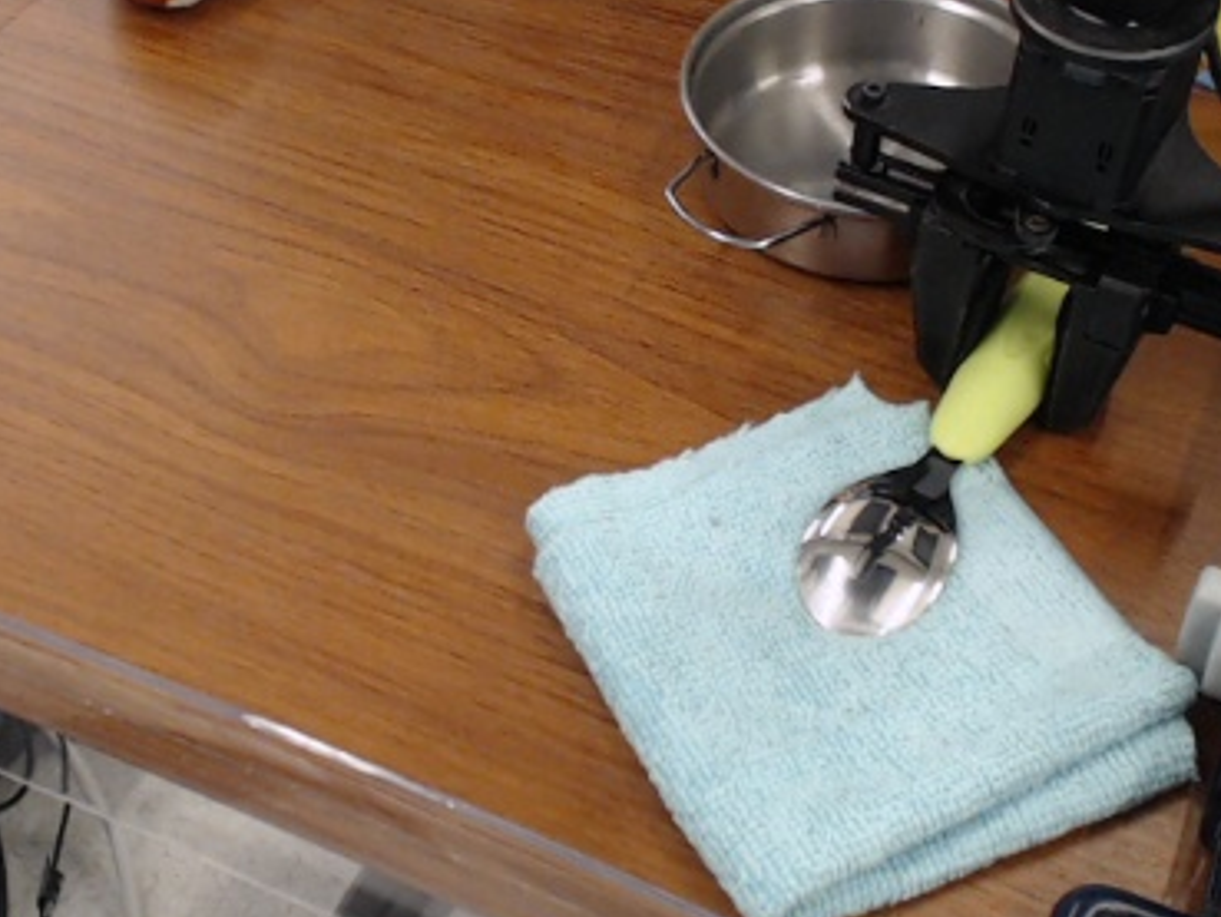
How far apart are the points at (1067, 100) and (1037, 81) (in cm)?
0.7
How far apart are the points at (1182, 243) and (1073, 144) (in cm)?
3.1
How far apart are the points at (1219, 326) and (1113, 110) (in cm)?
5.9
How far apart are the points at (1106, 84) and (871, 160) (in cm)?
6.9
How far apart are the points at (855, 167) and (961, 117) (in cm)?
2.8
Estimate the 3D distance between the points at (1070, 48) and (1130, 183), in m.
0.04
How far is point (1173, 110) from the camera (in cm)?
42.5
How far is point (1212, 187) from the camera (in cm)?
42.4
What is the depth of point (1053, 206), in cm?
42.0
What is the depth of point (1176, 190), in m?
0.42
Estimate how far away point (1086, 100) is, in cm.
40.2
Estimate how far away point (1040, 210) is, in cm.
42.3
